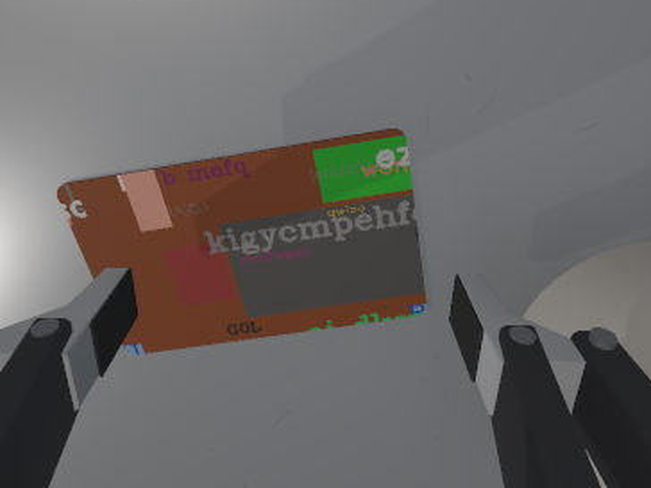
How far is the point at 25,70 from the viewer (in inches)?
3.94

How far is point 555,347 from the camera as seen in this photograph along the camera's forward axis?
9.2cm

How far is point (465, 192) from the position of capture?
0.114 m

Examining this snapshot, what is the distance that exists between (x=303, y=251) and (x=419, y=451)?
82mm

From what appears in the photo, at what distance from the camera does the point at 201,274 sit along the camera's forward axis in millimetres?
126

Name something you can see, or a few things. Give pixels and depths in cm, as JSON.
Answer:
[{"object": "card", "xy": [258, 240], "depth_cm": 12.1}]

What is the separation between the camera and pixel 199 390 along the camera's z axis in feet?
0.489

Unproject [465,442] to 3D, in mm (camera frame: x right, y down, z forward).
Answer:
(44, 61, 159)

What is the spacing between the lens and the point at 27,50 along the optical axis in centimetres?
9.8

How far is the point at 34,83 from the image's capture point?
102 mm

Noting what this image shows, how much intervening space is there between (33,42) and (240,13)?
46 mm

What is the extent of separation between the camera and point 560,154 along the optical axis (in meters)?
0.109

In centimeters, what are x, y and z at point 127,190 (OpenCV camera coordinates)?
(-4.8, -1.4, 11.4)
